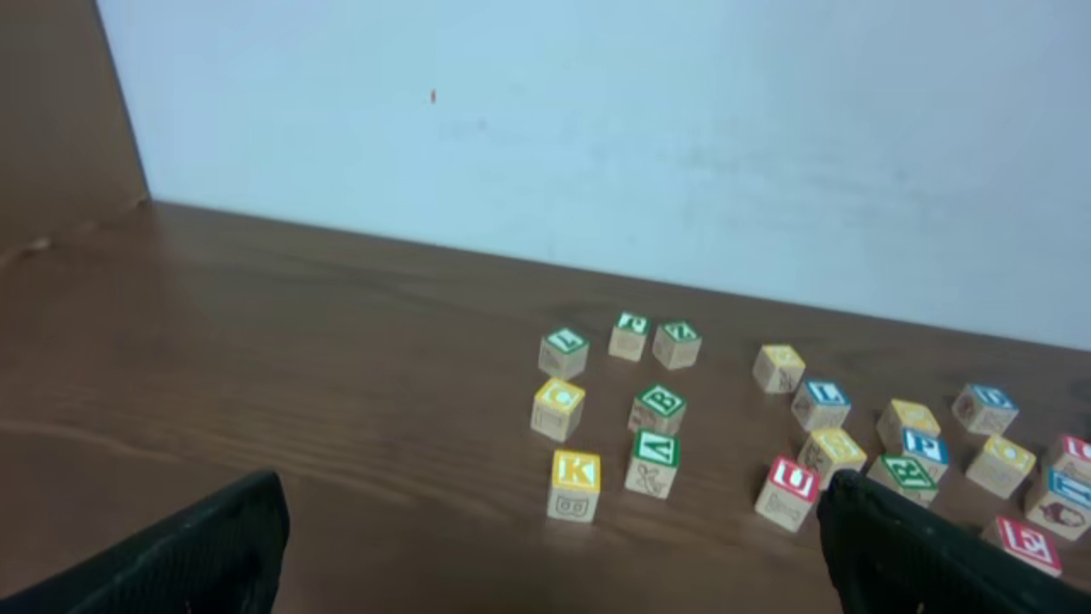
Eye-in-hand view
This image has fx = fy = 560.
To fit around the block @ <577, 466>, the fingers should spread 30 mm.
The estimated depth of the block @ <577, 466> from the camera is 354 mm.
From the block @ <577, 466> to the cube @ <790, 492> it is 140 mm.
